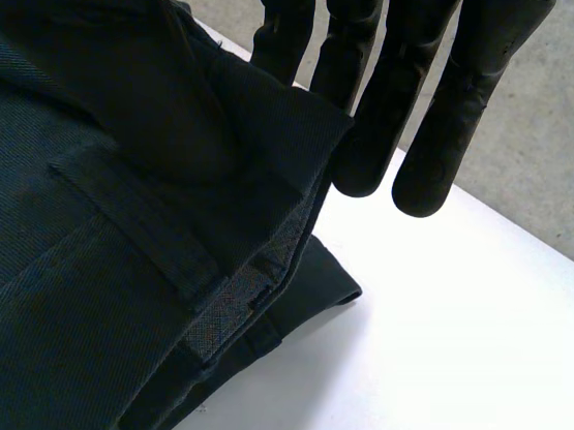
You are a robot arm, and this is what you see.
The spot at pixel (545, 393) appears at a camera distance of 0.274m.
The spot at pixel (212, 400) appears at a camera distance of 0.173m.
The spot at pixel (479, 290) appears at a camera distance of 0.353m.
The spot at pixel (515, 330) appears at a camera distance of 0.326m.
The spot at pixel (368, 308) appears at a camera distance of 0.266m.
